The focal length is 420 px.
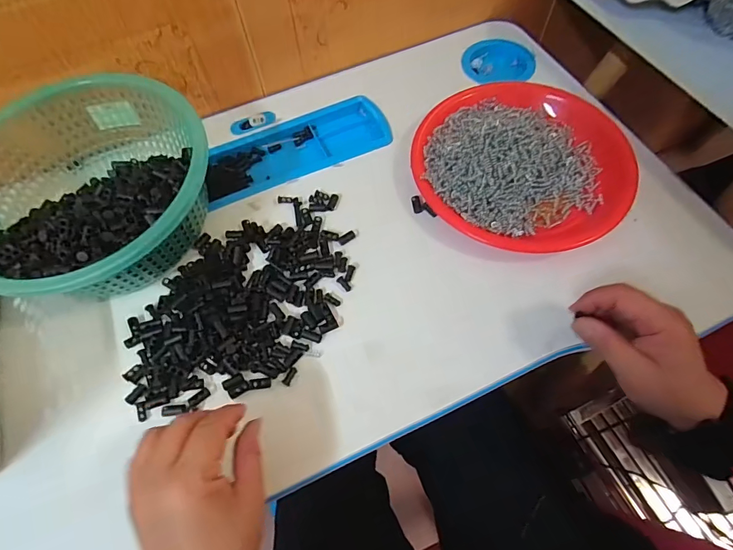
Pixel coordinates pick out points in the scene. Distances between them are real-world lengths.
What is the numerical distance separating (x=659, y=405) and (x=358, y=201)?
0.321 metres

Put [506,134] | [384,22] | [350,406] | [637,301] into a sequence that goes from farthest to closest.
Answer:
[384,22] → [506,134] → [350,406] → [637,301]

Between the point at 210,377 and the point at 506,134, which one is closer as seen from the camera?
the point at 210,377

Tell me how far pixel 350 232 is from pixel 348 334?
10.8cm

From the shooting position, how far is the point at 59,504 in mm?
335

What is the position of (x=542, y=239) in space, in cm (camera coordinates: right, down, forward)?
(17.6, -3.6, 41.4)

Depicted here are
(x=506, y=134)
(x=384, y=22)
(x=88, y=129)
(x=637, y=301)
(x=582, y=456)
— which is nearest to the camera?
(x=637, y=301)

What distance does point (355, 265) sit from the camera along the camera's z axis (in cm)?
41.5

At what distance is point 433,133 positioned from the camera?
46.8 cm

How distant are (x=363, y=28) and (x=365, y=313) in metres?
0.383

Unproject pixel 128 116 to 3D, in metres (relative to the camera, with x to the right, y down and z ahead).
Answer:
(-0.259, -0.172, 0.456)

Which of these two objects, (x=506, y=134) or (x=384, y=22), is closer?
(x=506, y=134)

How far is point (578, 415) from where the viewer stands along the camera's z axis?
806mm

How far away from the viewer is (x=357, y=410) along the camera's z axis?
36.2 cm

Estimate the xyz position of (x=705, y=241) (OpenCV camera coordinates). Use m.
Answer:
(0.339, -0.034, 0.414)

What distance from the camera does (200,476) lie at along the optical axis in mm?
245

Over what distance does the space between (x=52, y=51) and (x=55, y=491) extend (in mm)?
408

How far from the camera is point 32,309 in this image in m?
0.412

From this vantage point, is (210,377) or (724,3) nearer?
(210,377)

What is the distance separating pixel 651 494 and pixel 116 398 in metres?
0.882

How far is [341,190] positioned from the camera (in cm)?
45.9

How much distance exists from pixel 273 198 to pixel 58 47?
0.252 metres

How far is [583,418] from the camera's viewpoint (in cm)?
80.3
